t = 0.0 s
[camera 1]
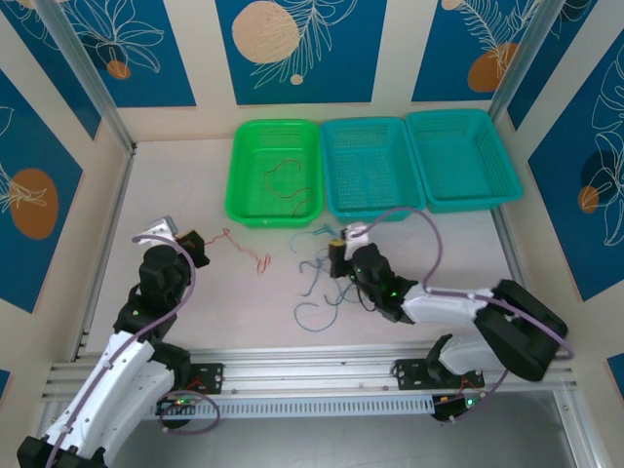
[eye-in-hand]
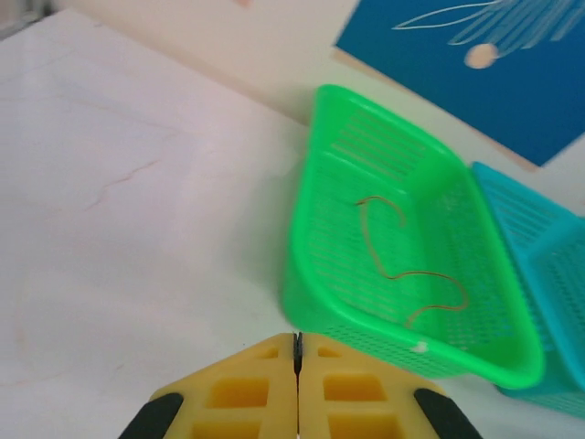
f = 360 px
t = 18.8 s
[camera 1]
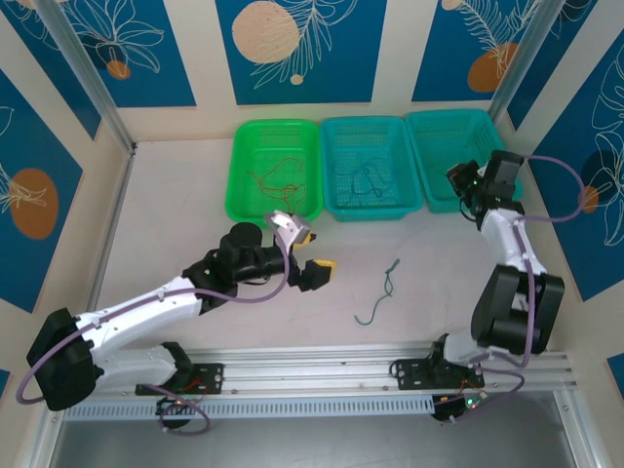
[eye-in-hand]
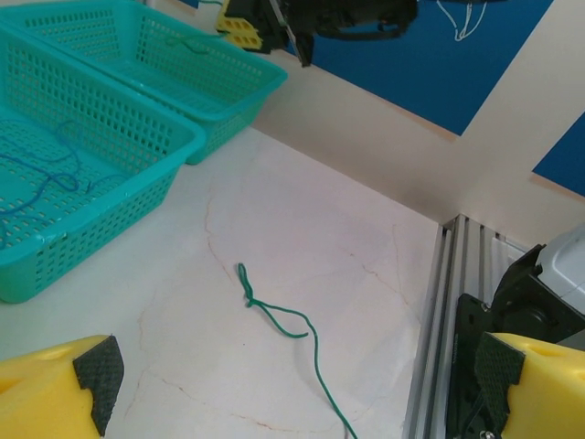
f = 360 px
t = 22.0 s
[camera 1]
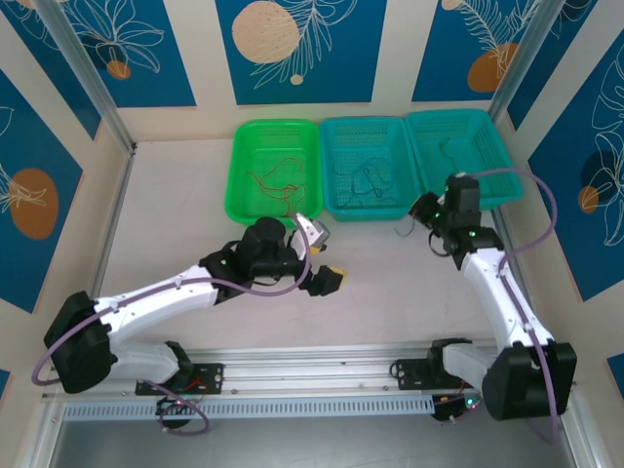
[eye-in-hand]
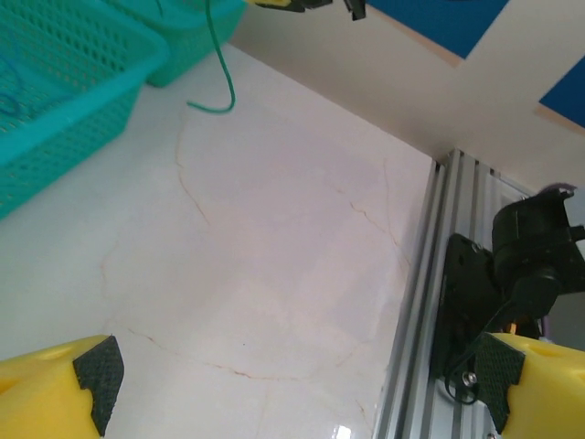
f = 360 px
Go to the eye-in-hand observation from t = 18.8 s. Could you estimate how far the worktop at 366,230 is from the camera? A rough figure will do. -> From where the picture was taken, the worktop at 366,230 is about 0.54 meters away.
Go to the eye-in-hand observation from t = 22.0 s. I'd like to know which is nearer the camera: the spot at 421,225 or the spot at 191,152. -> Of the spot at 421,225 and the spot at 191,152, the camera is closer to the spot at 191,152.
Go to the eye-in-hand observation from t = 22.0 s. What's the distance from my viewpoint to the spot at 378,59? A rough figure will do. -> Looking through the camera, the spot at 378,59 is about 0.57 meters away.
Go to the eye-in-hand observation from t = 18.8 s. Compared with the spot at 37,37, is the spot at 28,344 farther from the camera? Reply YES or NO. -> NO
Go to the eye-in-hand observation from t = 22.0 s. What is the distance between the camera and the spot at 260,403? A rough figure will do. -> The z-distance from the camera to the spot at 260,403 is 0.28 meters.
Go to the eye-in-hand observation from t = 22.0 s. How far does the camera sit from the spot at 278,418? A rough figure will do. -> The distance between the lens and the spot at 278,418 is 0.27 meters.
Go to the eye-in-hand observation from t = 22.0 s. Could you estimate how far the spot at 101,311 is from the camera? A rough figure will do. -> Relative to the camera, the spot at 101,311 sits at a depth of 0.28 meters.
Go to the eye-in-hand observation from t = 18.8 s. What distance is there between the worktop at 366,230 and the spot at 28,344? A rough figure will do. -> The segment joining the worktop at 366,230 and the spot at 28,344 has a length of 0.42 meters.
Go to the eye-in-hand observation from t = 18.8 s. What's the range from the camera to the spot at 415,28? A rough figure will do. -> The distance from the camera to the spot at 415,28 comes out to 0.54 meters.
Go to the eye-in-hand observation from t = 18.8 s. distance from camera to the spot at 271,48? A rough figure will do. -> In camera coordinates, the spot at 271,48 has a depth of 0.38 meters.
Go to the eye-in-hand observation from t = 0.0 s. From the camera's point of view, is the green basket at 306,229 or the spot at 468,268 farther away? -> Out of the spot at 468,268 and the green basket at 306,229, the one further from the camera is the spot at 468,268.
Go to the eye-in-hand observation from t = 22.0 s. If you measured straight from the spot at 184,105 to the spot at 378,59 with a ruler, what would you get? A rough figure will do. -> The vector from the spot at 184,105 to the spot at 378,59 has a length of 0.32 meters.
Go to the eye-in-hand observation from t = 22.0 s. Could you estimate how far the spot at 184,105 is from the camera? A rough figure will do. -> From the look of it, the spot at 184,105 is 0.45 meters from the camera.
